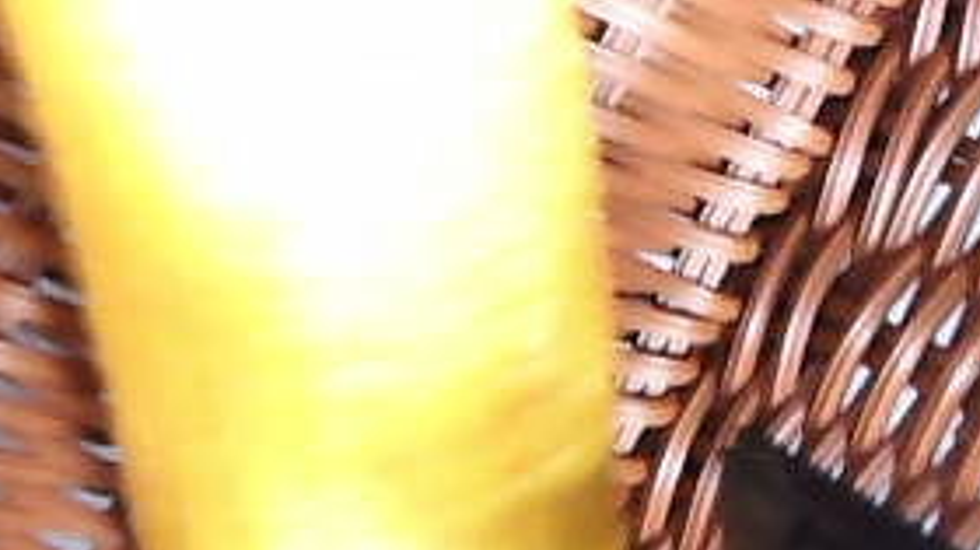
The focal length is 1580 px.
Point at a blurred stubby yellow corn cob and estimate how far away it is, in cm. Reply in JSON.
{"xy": [309, 197], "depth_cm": 13.2}
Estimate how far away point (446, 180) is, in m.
0.134
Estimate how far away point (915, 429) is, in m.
0.183
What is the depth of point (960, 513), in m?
0.175
